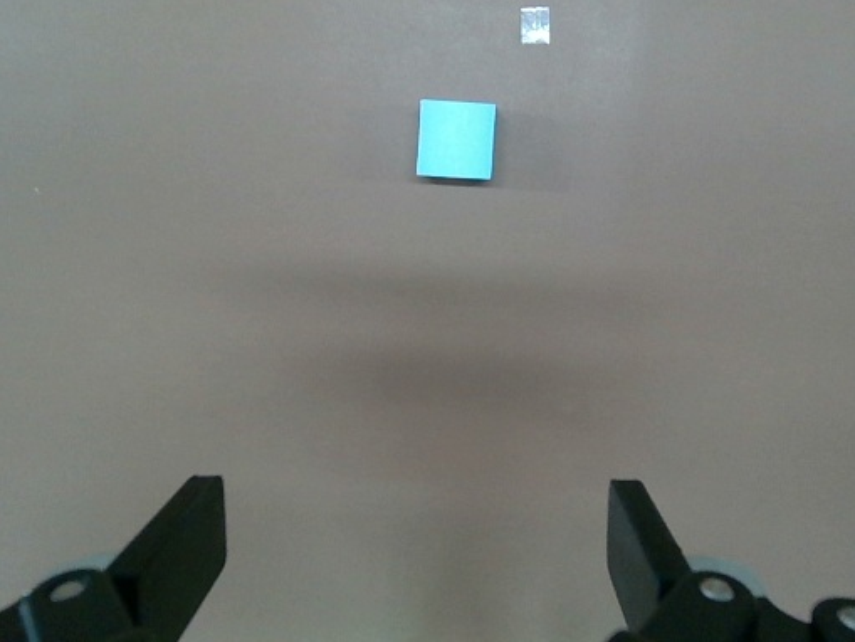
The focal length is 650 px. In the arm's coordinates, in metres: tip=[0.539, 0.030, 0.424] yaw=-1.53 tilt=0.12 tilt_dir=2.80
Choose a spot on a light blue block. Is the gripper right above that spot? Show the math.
Light blue block: pixel (459, 138)
Going straight down, the gripper lands at: (469, 220)
Error right in the picture ~ -0.005 m
Error up in the picture ~ 0.075 m
Picture right, in the arm's axes = (cos(yaw), sin(yaw)) = (cos(-1.53), sin(-1.53)) = (0.041, -0.999)
Picture up, in the arm's axes = (-sin(yaw), cos(yaw)) = (0.999, 0.041)
Move = error right * picture right + error up * picture up = -0.005 * (0.041, -0.999) + 0.075 * (0.999, 0.041) = (0.075, 0.008) m
New position = tip + move = (0.539, 0.030) + (0.075, 0.008) = (0.614, 0.038) m
Length of the move = sqrt(0.075**2 + 0.008**2) = 0.075 m
Lined up (within 0.02 m)? 0.075 >= 0.02, so no
